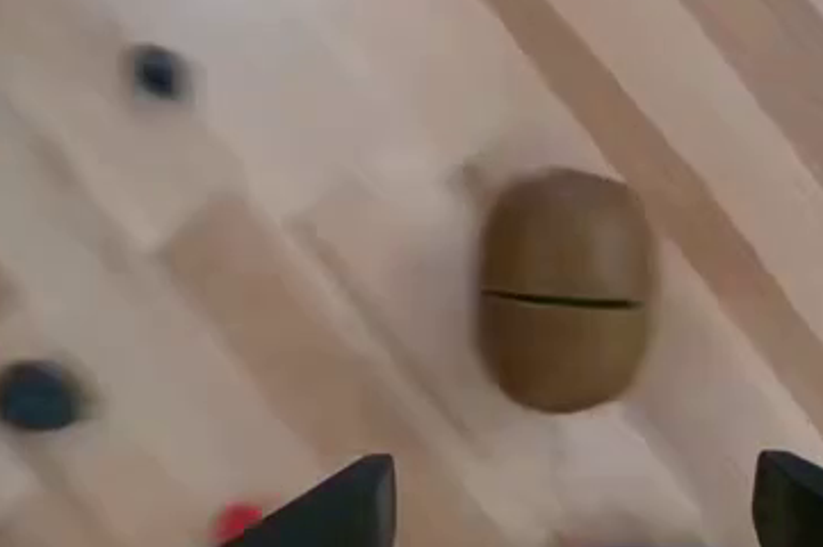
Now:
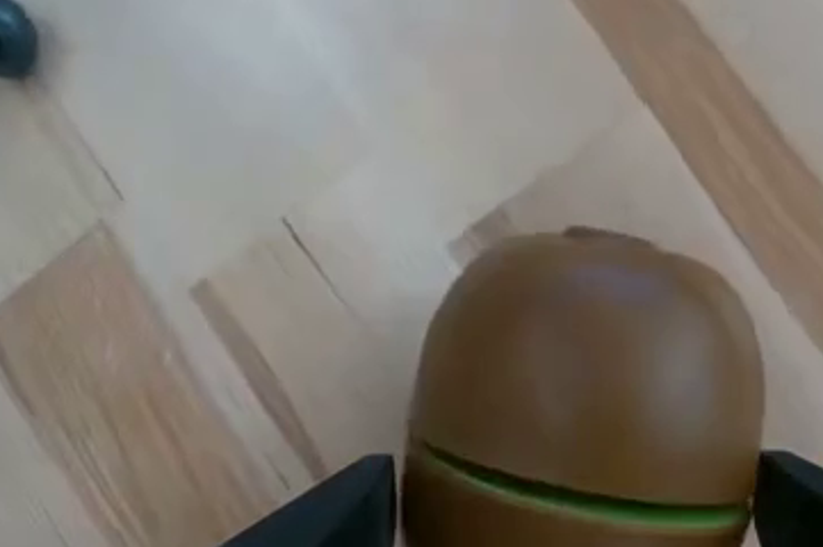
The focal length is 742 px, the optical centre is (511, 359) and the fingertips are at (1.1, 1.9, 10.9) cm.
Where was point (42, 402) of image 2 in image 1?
[203, 298]
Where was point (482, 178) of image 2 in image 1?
[457, 143]
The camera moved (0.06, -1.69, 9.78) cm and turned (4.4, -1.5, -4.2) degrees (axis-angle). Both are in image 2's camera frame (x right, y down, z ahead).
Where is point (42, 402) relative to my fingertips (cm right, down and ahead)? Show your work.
In image 1: (203, 298)
Lens distortion: small
With the camera's turn undone = (203, 298) rotated by (-4.4, 1.5, 4.2) degrees = (230, 334)
Parallax in x = 230 − 42 = 188 px
Pixels from centre = 230 − 511 = -281 px
Depth = (focal length × move right − pixels from centre × move ahead) / parallax = (742 × 0.06 − (-281) × 9.78) / 188 = (44.52 − (-2748.18)) / 188 = 2792.7 / 188 = 14.9 cm
Right of the camera ≈ -9.6 cm
Down from the camera ≈ 0.9 cm
Offset = (right, down, depth) − fingertips = (-9.6, 0.9, 14.9) − (1.1, 1.9, 10.9) = (-10.7, -1.0, 4.0) cm
If I closed now, would that point be between the fingertips? no
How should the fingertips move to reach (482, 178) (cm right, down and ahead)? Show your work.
In image 1: (457, 143)
Lens distortion: small
With the camera's turn undone = (457, 143) rotated by (-4.4, 1.5, 4.2) degrees = (491, 201)
Parallax in y = 201 − 178 = 23 px
Pixels from centre = 201 − 359 = -158 px
Depth = (focal length × move down − pixels from centre × move ahead) / parallax = (742 × (-1.69) − (-158) × 9.78) / 23 = (-1253.98 − (-1545.24)) / 23 = 291.26 / 23 = 12.7 cm
Right of the camera = (x − centre x) × depth / focal length = (482 − 511) × 12.7 / 742 = -0.5 cm
Down from the camera = (y − centre y) × depth / focal length = (178 − 359) × 12.7 / 742 = -3.1 cm
Offset = (right, down, depth) − fingertips = (-0.5, -3.1, 12.7) − (1.1, 1.9, 10.9) = (-1.6, -5.0, 1.8) cm
If I closed now, would that point be between the fingertips? no
